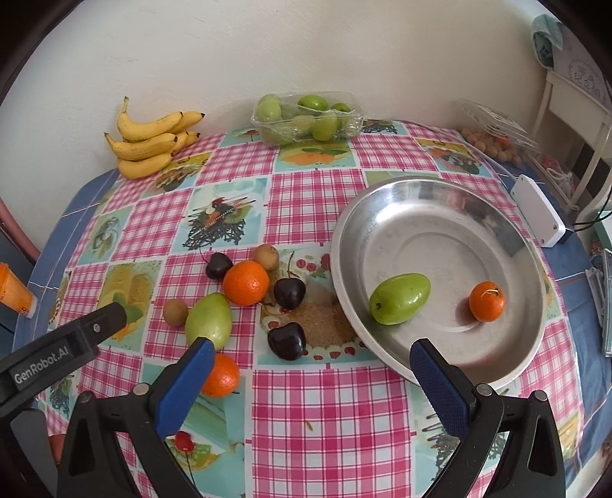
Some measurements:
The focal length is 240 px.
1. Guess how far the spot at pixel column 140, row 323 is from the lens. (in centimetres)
20.5 cm
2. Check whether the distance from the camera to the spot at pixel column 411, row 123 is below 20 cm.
No
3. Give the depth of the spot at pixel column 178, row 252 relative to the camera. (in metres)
0.252 m
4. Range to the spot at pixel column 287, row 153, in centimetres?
33.5 cm
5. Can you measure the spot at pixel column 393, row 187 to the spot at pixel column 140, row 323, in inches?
12.5 in
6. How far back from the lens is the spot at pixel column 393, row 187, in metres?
0.239 m
